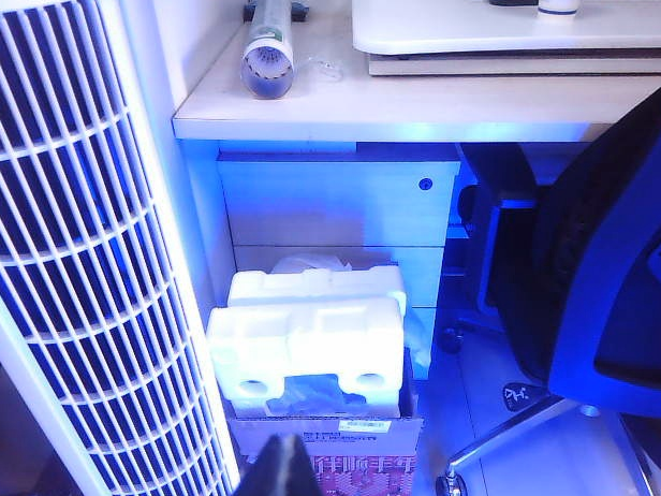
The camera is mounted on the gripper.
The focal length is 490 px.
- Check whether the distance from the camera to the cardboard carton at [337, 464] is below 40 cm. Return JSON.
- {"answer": false}
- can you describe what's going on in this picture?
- it's a desk area washed in blue light, with a drawer cabinet under the desk and a dark swivel chair on the right. a tall white slatted unit stands on the left, and a carton with white packing pieces sits on the floor in front of the drawers. a clear tube is lying on top of the desk.
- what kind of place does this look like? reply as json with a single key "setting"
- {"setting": "office workspace"}
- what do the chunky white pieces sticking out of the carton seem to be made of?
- white styrofoam
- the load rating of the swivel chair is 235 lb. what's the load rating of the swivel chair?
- the swivel chair is rated for 235 lb.
